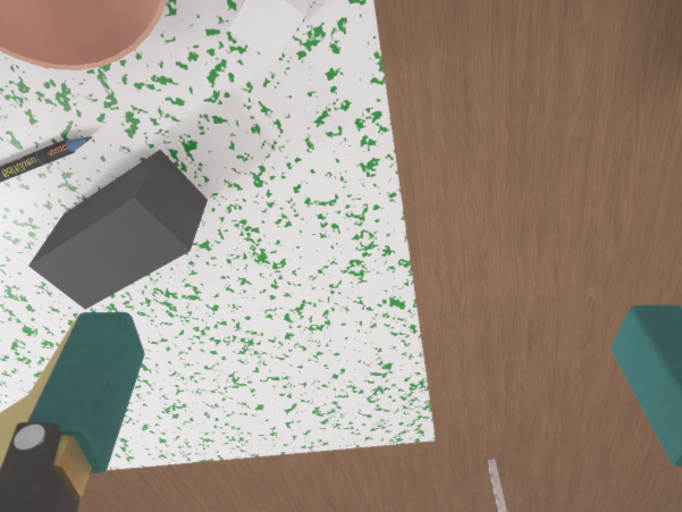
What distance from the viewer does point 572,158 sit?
56.71 inches

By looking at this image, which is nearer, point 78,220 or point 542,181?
point 78,220

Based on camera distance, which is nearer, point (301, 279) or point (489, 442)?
point (301, 279)

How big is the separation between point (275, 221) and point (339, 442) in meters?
0.33

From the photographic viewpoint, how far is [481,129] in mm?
1389

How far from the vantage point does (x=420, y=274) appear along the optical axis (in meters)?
1.70

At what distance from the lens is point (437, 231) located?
159.2 centimetres

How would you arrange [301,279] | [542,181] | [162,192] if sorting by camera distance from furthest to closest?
[542,181]
[301,279]
[162,192]

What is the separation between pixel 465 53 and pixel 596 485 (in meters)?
2.16

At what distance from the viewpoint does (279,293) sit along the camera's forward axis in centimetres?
49.0

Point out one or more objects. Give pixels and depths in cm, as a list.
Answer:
- block (270, 14): 30.5 cm
- marker (16, 167): 39.6 cm

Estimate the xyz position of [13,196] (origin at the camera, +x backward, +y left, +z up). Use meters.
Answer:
(-0.425, 0.260, 0.047)

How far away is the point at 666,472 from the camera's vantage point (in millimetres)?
2440

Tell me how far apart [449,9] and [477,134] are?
31.8 centimetres

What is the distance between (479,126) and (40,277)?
114.8 cm

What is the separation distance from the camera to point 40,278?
48.0cm

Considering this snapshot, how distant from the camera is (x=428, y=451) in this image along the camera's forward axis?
234.7 centimetres

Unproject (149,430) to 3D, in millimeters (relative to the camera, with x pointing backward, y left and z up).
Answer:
(-634, 227, -207)
